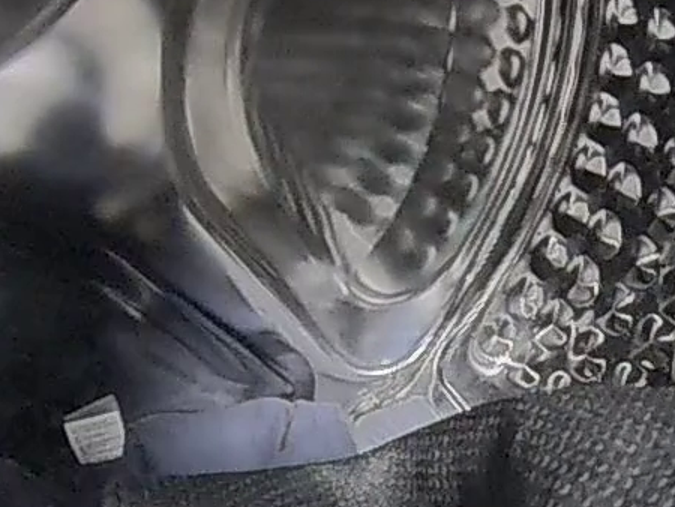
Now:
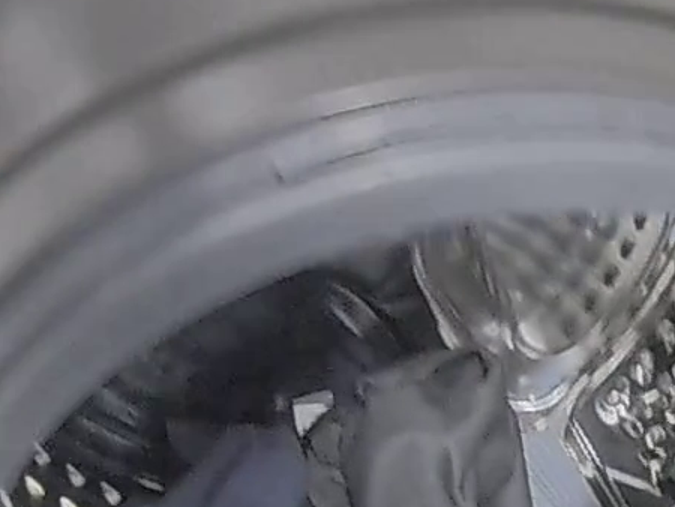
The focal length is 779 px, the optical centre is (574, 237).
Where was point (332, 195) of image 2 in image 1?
moved
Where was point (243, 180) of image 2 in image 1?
moved
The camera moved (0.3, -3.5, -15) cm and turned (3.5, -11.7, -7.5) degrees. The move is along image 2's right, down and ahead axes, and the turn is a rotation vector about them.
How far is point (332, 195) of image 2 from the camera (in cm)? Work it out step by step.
In image 1: it moved, so can't triangulate
Depth ≈ 13.3 cm
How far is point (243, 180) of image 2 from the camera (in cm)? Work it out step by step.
In image 1: it moved, so can't triangulate
Depth ≈ 12.8 cm
